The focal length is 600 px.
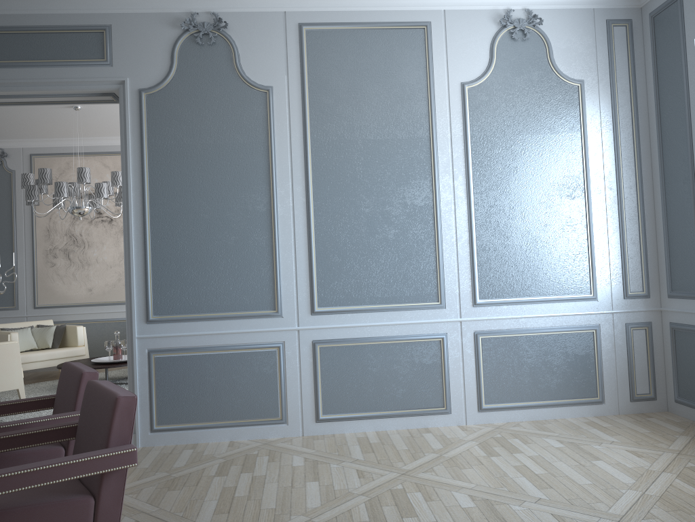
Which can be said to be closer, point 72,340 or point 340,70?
point 340,70

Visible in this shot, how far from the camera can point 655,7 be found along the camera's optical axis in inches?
152

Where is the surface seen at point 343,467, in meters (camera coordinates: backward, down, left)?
(-3.08, 1.11, 0.02)

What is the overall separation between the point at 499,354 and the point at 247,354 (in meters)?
1.59

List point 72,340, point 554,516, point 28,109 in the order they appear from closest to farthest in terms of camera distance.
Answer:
point 554,516, point 28,109, point 72,340

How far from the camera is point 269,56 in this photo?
379 centimetres

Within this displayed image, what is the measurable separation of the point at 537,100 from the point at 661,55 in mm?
799

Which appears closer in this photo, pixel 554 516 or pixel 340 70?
pixel 554 516

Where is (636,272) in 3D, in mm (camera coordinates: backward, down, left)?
(-3926, 146, -1888)

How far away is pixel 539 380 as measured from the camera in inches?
151

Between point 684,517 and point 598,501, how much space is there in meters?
0.31

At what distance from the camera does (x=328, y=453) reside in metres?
3.33

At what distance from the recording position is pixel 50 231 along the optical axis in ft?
23.5

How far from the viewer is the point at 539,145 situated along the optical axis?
391 centimetres

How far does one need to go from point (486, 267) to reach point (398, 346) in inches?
29.8

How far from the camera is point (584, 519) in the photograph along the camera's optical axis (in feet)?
7.61

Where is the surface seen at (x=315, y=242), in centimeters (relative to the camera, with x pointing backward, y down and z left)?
(-377, -5, 20)

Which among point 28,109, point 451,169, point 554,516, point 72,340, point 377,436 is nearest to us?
point 554,516

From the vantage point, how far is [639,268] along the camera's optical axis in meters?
3.93

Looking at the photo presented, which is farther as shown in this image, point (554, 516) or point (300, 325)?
point (300, 325)

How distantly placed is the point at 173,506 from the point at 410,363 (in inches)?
66.0

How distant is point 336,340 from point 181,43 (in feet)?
6.84

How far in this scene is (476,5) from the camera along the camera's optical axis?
3.91m
